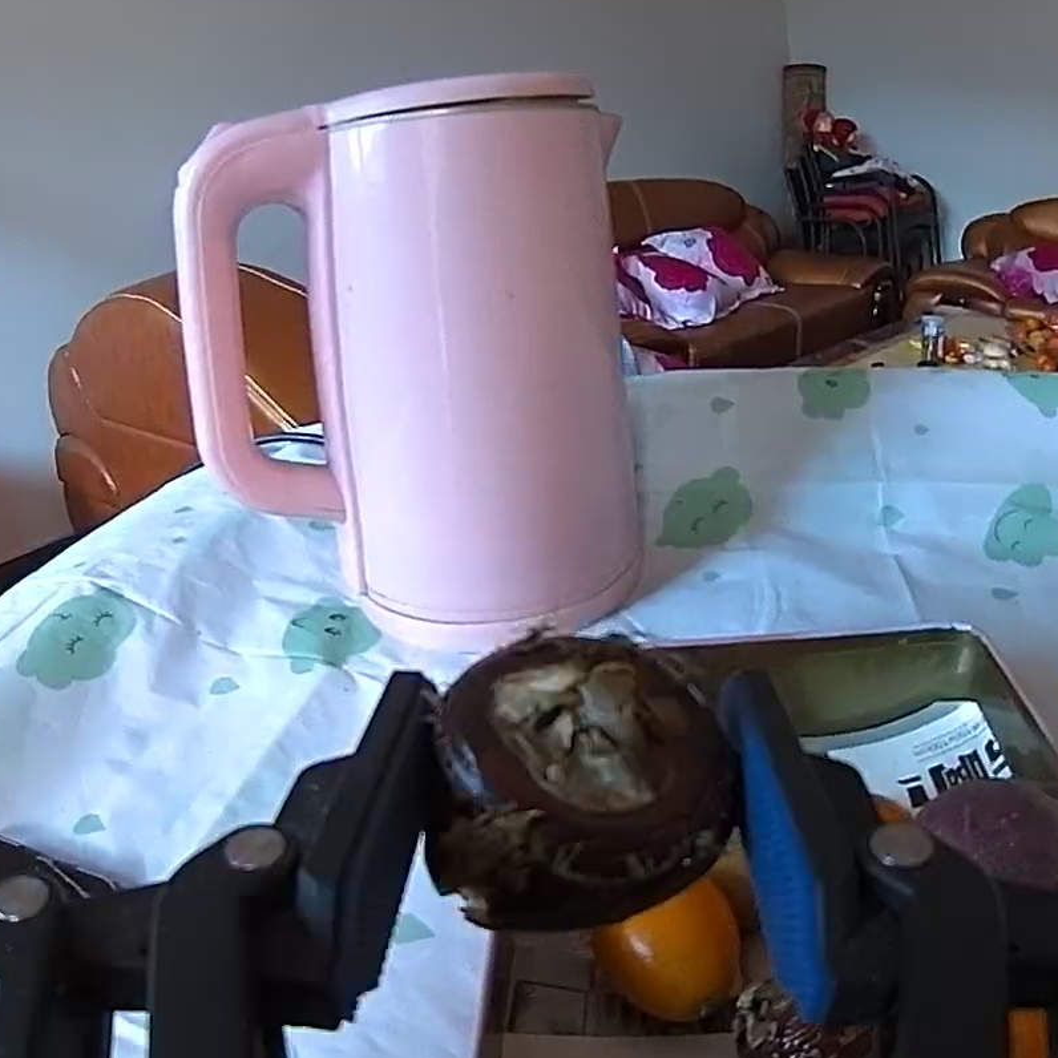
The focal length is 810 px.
Compared to 0.084 meters, is the pink kettle at (479, 485) wider? yes
Can you tell me which is farther away, the dark brown round fruit at (582, 755) or the orange fruit at (670, 960)? the orange fruit
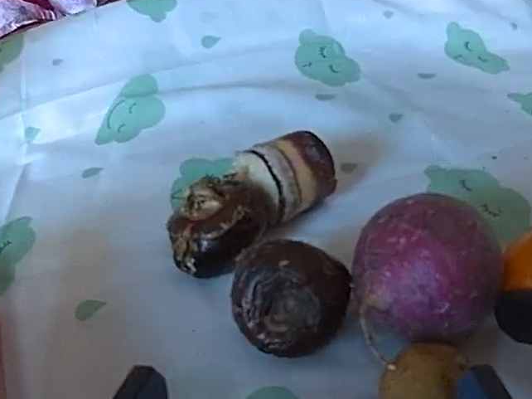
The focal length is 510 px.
Compared to 0.1 meters, is the purple-red round fruit at (428, 254) wider? no
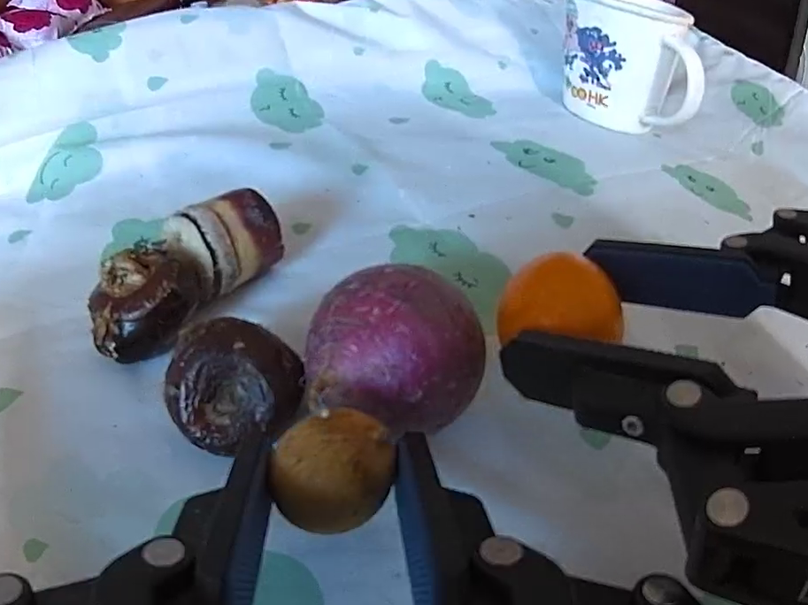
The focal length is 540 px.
Compared to 0.01 meters, is the small brown-green round fruit at (330, 468) wider? yes
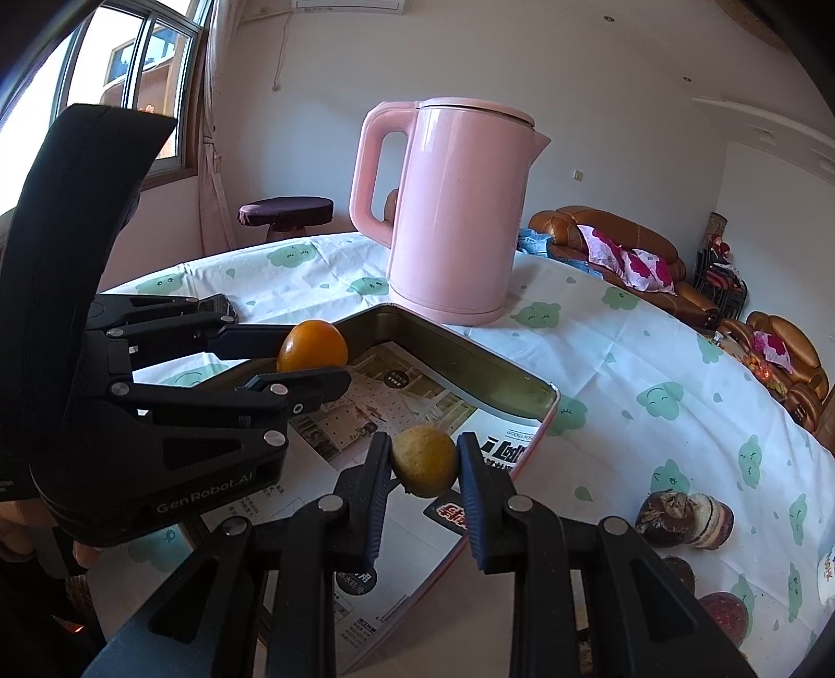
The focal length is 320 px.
Compared to 0.04 meters, is the small yellow-brown fruit at (424, 455) wider? no
